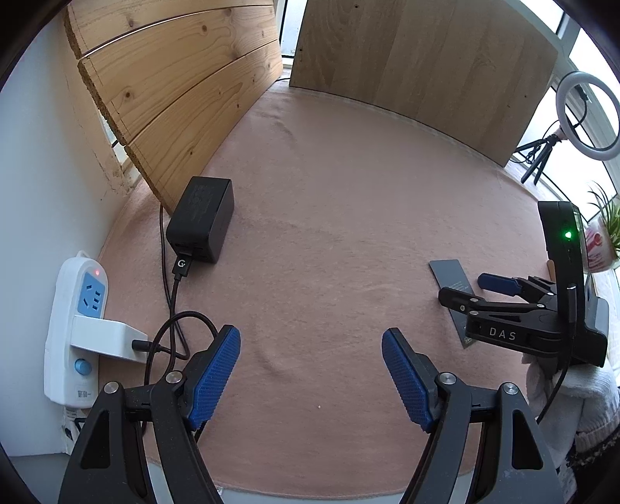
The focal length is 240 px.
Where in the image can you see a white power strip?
(76,333)

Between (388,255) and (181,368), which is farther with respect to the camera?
(388,255)

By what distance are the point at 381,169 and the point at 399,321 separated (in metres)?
0.210

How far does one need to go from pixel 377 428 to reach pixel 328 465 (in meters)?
0.052

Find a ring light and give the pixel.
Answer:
(585, 116)

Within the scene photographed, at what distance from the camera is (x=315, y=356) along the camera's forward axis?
183 mm

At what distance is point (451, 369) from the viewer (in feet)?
0.631

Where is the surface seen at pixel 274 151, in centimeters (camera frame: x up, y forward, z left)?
(14.6, 28.4, 4.6)

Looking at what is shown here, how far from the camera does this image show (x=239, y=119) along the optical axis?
0.312m

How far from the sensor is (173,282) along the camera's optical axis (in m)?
0.189

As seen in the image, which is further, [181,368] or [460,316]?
[460,316]

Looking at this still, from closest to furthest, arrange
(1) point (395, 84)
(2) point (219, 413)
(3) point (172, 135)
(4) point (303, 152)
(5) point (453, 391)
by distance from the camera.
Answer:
(5) point (453, 391) → (2) point (219, 413) → (3) point (172, 135) → (4) point (303, 152) → (1) point (395, 84)

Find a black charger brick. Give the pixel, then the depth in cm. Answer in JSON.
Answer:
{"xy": [201, 219], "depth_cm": 17.5}

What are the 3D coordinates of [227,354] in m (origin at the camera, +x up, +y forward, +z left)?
(-0.040, 0.096, 0.036)

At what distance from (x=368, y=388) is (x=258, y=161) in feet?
0.902

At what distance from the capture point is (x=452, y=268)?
0.816ft

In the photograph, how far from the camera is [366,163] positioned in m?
0.304

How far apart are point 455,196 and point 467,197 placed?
0.038m

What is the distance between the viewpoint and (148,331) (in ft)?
0.545

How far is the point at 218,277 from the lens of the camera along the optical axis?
7.89 inches
